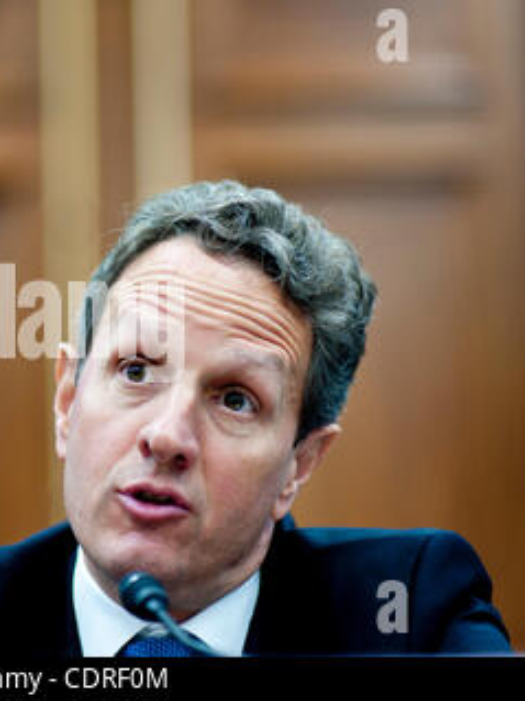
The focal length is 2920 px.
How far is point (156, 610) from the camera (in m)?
1.518
